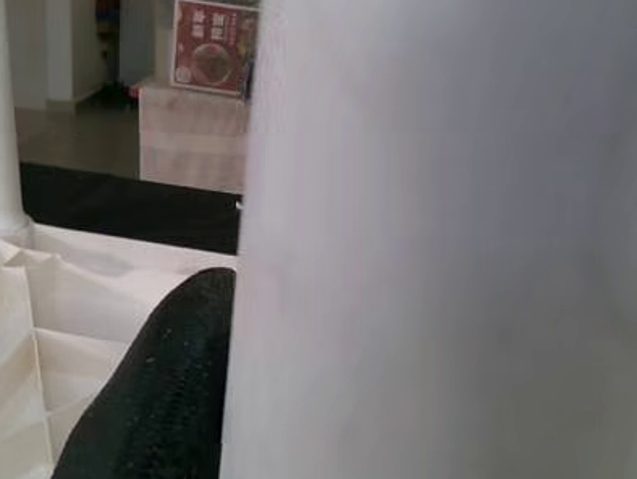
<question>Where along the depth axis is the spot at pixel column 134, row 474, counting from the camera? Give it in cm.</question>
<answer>around 6.1 cm</answer>
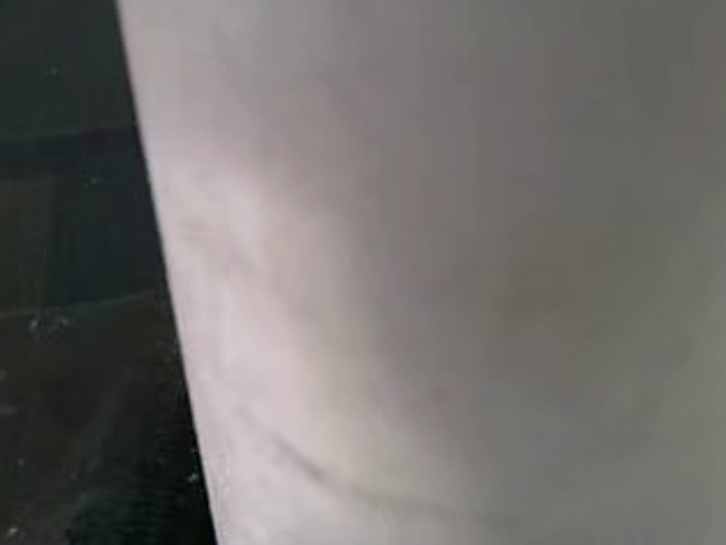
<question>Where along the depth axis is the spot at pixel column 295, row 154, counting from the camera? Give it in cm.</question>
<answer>around 5.2 cm</answer>
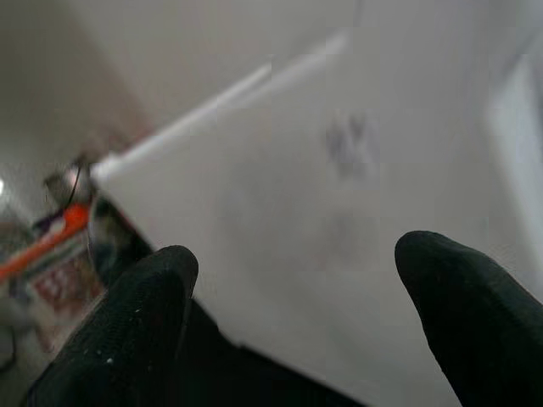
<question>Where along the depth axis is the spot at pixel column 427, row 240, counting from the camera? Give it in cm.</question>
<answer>around 9.0 cm</answer>
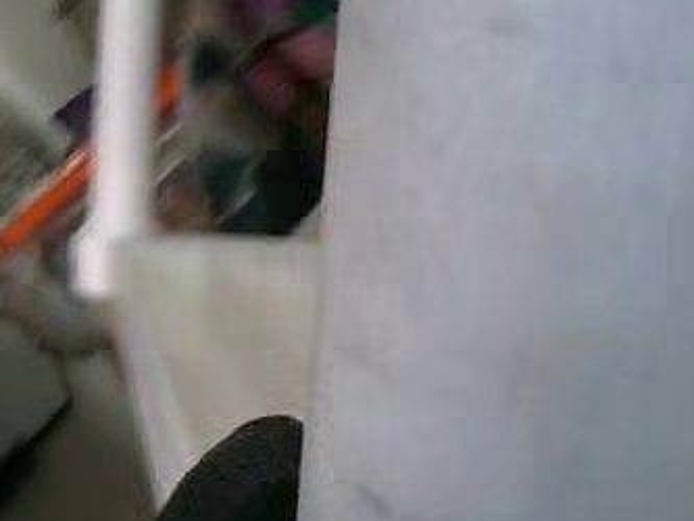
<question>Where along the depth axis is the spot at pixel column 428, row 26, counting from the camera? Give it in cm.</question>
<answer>around 5.6 cm</answer>
